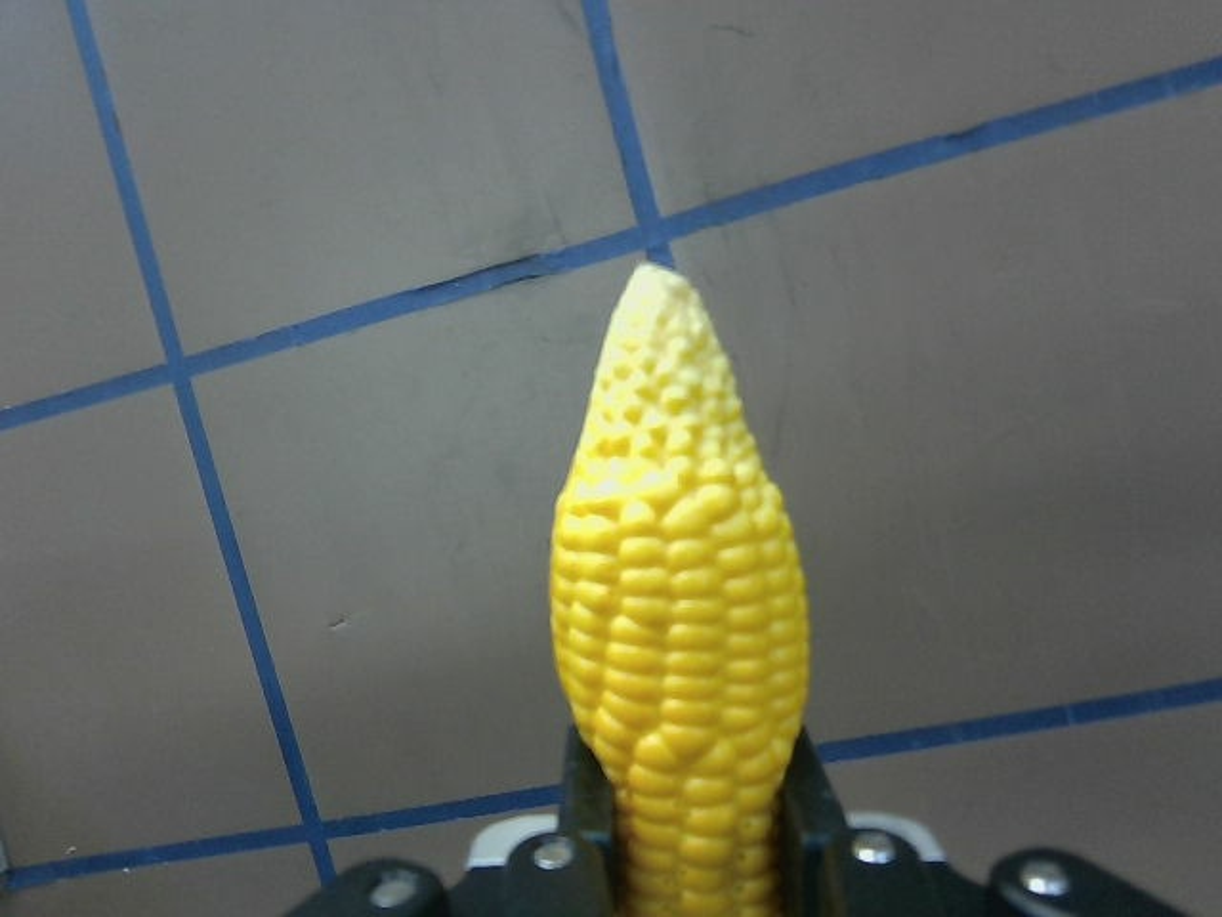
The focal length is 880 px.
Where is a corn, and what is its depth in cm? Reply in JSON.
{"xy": [676, 572], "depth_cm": 12.8}
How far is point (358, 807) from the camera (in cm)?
43.7
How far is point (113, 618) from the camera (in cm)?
44.9
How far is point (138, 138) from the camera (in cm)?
41.3
